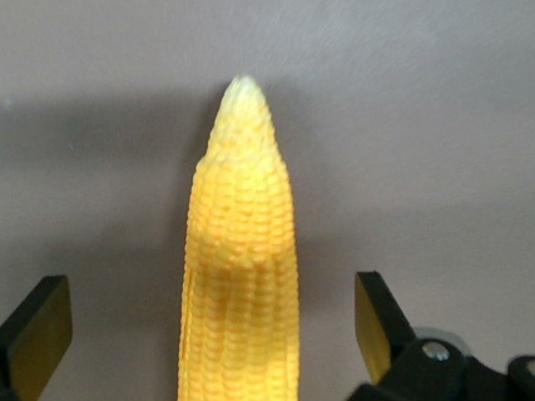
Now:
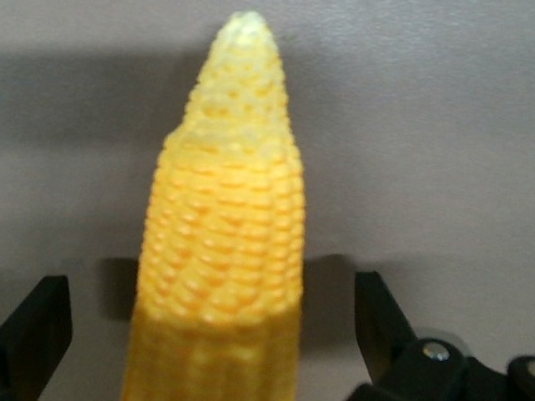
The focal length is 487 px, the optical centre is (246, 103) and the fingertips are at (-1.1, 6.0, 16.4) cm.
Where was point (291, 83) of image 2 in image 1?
[276, 119]
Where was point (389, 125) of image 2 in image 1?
[348, 141]
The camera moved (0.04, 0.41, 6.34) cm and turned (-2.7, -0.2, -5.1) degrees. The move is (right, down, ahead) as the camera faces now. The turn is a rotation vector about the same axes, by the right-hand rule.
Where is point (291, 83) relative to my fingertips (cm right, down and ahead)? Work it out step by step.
In image 1: (276, 119)
Lens distortion: small
Corrected for the turn = (276, 119) rotated by (2.7, 0.2, 5.1) degrees = (277, 99)
Disparity in y = 99 - 83 = 16 px
Pixels from centre = 99 - 103 = -4 px
Depth = (focal length * move down - pixels from centre * move ahead) / disparity = (487 * 0.41 - (-4) * 6.34) / 16 = (199.67 - (-25.36)) / 16 = 225.03 / 16 = 14.1 cm
Right of the camera = (x - centre x) * depth / focal length = (291 - 246) * 14.1 / 487 = 1.3 cm
Down from the camera = (y - centre y) * depth / focal length = (83 - 103) * 14.1 / 487 = -0.6 cm
Offset = (right, down, depth) - fingertips = (1.3, -0.6, 14.1) - (-1.1, 6.0, 16.4) = (2.4, -6.6, -2.3) cm
Between the fingers? no
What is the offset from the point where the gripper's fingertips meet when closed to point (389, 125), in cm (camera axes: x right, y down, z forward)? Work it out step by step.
In image 1: (348, 141)
Lens distortion: small
Corrected for the turn = (348, 141) rotated by (2.7, 0.2, 5.1) degrees = (347, 127)
Disparity in x = 347 - 389 = -42 px
Pixels from centre = 347 - 246 = 101 px
Depth = (focal length * move right - pixels from centre * move ahead) / disparity = (487 * 0.04 - 101 * 6.34) / (-42) = (19.48 - 640.34) / (-42) = -620.86 / (-42) = 14.8 cm
Right of the camera = (x - centre x) * depth / focal length = (389 - 246) * 14.8 / 487 = 4.3 cm
Down from the camera = (y - centre y) * depth / focal length = (125 - 103) * 14.8 / 487 = 0.7 cm
Offset = (right, down, depth) - fingertips = (4.3, 0.7, 14.8) - (-1.1, 6.0, 16.4) = (5.4, -5.3, -1.6) cm
Between the fingers? no
